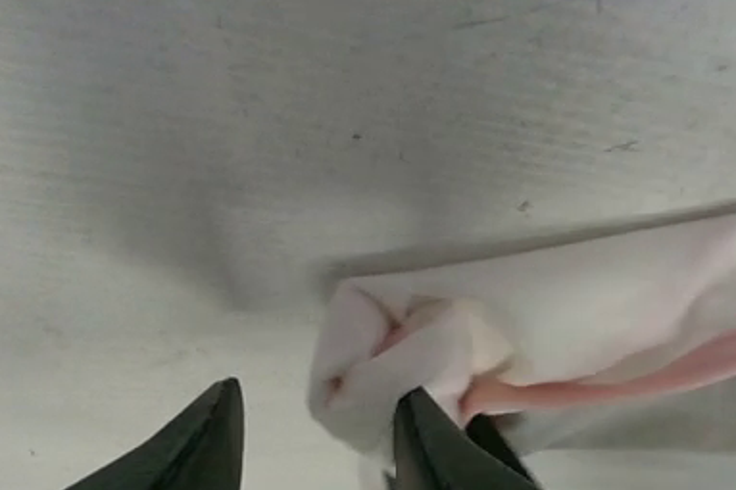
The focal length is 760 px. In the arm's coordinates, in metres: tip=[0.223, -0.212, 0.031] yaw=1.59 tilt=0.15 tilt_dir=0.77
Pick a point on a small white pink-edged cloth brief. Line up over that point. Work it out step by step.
Small white pink-edged cloth brief: at (715, 335)
Going straight down, the gripper lands at: (315, 331)
Offset right in the picture ≈ 0.088 m
Offset up in the picture ≈ -0.010 m
Picture right, in the arm's axes = (cos(yaw), sin(yaw)) = (cos(1.59), sin(1.59)) = (-0.019, 1.000)
Picture up, in the arm's axes = (-sin(yaw), cos(yaw)) = (-1.000, -0.019)
Move = offset right × picture right + offset up × picture up = 0.088 × (-0.019, 1.000) + (-0.010) × (-1.000, -0.019) = (0.008, 0.088) m
New position = tip + move = (0.223, -0.212) + (0.008, 0.088) = (0.231, -0.124) m
Distance to move = √(0.008² + 0.088²) = 0.088 m
Already lined up (within 0.02 m)? 0.088 ≥ 0.02, so no
